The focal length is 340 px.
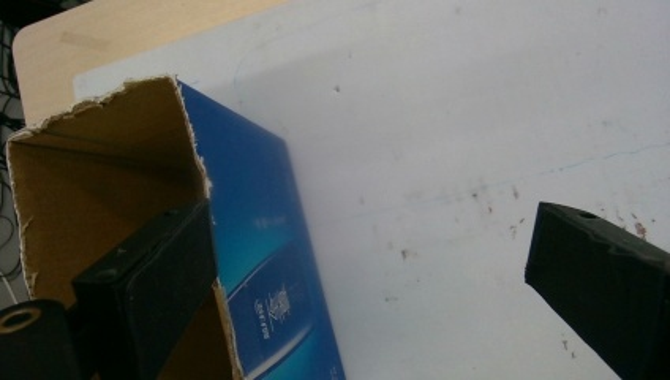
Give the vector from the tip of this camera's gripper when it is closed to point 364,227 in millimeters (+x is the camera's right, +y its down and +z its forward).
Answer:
(16, 26, 189)

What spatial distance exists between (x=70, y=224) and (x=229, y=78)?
0.622 ft

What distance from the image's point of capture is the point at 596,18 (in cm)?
27.1

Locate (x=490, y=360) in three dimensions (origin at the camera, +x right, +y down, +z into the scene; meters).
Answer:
(0.131, 0.142, 0.283)

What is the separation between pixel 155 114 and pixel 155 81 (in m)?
0.04

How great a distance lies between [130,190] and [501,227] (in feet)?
0.94

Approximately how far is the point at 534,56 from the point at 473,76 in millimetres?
51

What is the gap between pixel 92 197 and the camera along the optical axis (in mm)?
210

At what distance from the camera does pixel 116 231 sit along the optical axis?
222 mm

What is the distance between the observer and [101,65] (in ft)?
1.15

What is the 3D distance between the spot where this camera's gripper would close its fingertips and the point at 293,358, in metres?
0.14

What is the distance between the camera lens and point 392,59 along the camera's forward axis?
0.984ft

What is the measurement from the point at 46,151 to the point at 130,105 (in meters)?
0.06

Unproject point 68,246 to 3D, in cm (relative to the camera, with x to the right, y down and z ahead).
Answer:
(-14.8, 3.1, 18.9)

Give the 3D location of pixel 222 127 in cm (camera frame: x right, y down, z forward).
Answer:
(-6.3, -3.5, 19.3)

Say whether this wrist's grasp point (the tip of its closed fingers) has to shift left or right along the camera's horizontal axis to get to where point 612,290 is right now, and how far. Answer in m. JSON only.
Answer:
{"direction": "right", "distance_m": 0.046}

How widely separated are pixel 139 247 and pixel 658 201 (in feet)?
1.14

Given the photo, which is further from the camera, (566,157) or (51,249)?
(566,157)

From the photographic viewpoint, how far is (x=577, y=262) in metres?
0.08

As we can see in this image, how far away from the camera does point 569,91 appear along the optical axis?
0.899ft

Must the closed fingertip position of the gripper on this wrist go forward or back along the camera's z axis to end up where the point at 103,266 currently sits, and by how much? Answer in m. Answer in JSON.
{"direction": "back", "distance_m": 0.049}

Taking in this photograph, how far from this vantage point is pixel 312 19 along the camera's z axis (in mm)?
313

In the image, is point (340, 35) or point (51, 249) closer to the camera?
point (51, 249)

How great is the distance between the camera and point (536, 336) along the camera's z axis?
276mm
